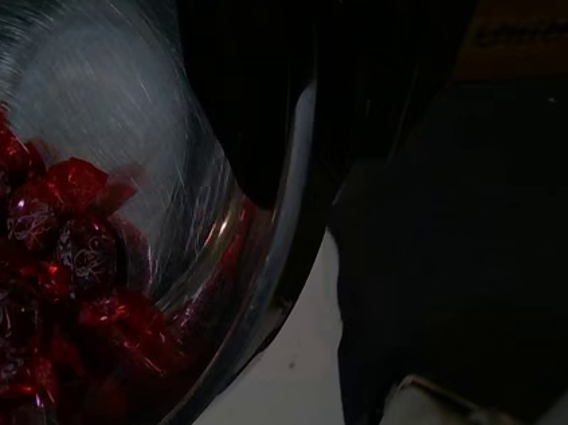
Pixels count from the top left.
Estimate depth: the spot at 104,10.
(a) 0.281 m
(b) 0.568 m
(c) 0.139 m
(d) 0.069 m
c

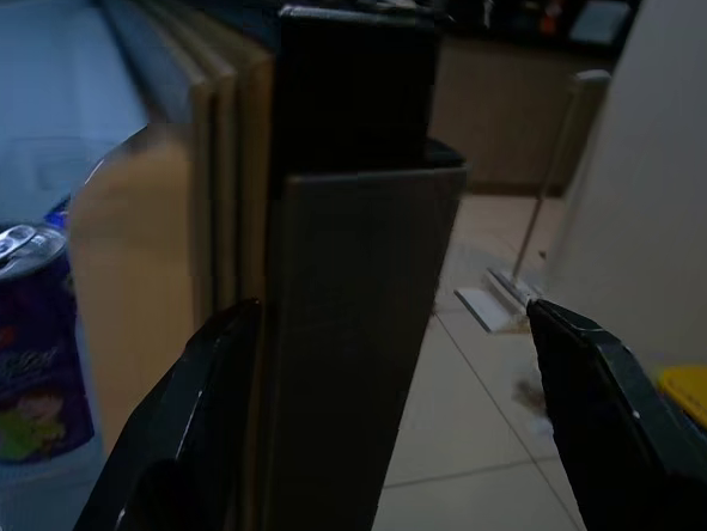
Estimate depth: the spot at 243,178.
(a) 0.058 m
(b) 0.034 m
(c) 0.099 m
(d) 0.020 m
c

